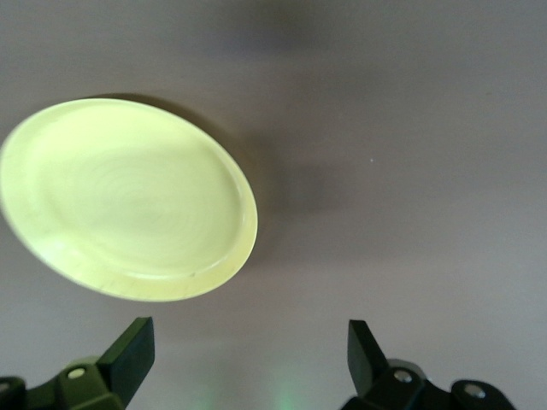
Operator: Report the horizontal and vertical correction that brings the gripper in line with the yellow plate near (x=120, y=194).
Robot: Shift it 0.108 meters left and 0.058 meters up.
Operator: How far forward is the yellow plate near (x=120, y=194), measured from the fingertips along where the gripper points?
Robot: About 0.100 meters along the axis.
